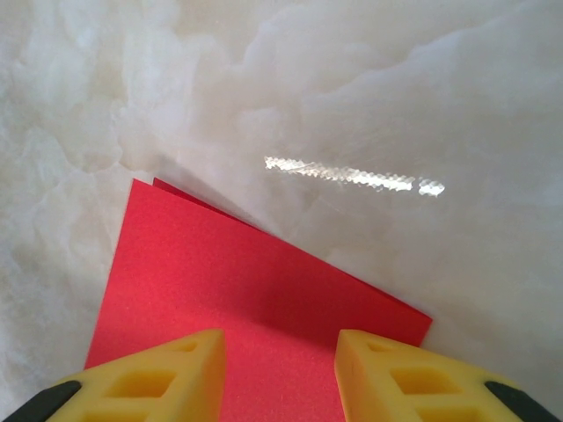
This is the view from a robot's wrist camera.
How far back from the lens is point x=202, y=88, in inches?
about 4.0 inches
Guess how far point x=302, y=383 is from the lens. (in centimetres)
about 9.8 centimetres
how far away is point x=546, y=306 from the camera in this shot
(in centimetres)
about 6.9 centimetres
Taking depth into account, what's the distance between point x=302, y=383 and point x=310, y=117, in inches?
about 2.9 inches
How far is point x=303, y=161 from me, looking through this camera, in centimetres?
about 9.0 centimetres
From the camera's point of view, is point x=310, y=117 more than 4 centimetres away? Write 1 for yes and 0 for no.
1
